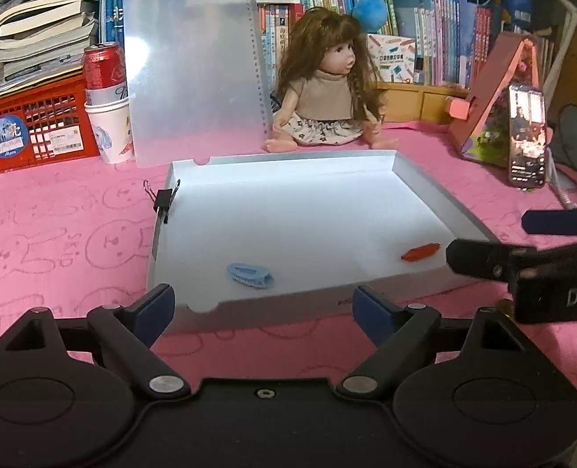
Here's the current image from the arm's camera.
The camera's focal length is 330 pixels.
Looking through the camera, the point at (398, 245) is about 318 mm away.
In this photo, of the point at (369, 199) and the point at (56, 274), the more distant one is the point at (369, 199).
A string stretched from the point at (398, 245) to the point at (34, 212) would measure 436 mm.
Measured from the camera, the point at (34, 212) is 333 mm away.
